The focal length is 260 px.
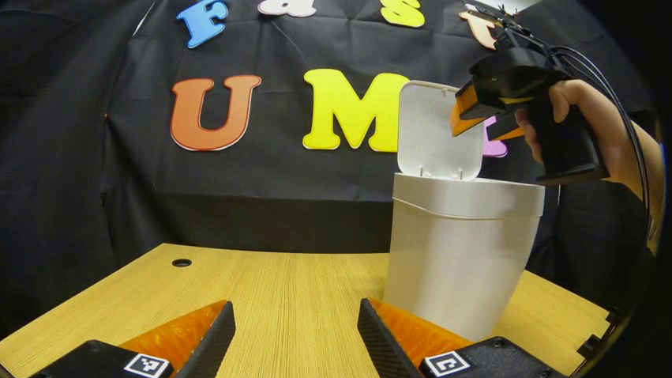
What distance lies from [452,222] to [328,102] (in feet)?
1.900

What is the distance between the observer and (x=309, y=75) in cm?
69.4

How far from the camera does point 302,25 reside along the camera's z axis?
26.96 inches

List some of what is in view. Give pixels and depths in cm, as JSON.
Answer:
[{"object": "wooden desk", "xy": [279, 323], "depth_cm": 33.7}, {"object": "white garbage bin", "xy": [459, 259], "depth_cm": 24.9}]

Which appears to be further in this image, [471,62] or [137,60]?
[471,62]

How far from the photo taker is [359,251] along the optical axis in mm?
703

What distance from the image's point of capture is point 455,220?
0.245 metres

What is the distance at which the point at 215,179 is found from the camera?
0.653 meters

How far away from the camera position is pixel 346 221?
2.267ft

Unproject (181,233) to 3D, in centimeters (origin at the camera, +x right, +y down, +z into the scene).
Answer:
(-46.5, 15.1, 64.8)

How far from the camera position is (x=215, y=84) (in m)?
0.657

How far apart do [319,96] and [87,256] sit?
36.53 inches

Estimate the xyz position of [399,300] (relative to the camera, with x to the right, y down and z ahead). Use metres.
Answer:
(0.095, 0.175, 0.320)

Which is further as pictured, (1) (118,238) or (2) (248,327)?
(1) (118,238)

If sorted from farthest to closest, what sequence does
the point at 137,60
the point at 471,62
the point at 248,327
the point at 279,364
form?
the point at 471,62
the point at 137,60
the point at 248,327
the point at 279,364

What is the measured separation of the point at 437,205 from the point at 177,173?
2.266 ft

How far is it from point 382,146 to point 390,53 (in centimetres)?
38.3

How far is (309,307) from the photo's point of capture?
15.66 inches
